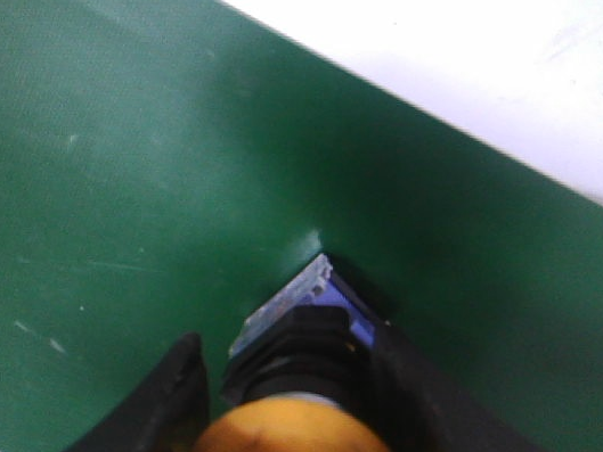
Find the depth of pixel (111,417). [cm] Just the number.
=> 8.2
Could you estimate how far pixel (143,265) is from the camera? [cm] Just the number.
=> 16.0
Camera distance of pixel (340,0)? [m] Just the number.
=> 0.209
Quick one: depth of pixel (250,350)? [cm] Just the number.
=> 12.7
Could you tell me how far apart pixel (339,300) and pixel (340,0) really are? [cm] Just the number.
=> 12.5
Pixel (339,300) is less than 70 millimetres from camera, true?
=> no
